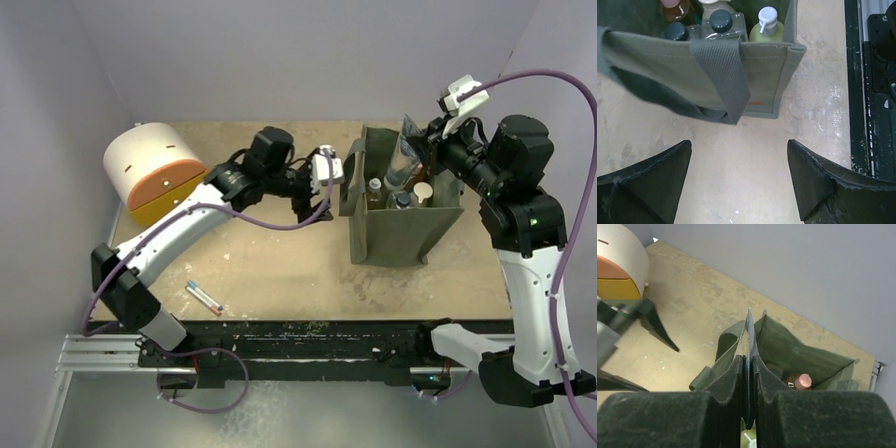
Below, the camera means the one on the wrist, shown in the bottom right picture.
Is it the silver-grey tube located at x=750, y=329 or the surface at x=769, y=363 that's closer to the camera?
silver-grey tube located at x=750, y=329
Tell me which of the surface at x=728, y=394 and the surface at x=630, y=386 sits nearer to the lens.
surface at x=728, y=394
How far off is the surface at x=661, y=335 from whoever took this picture, in cm? Number only.
29.2
dist the silver-grey tube located at x=750, y=329 to the surface at x=661, y=335, in cm? Number only.
21.3
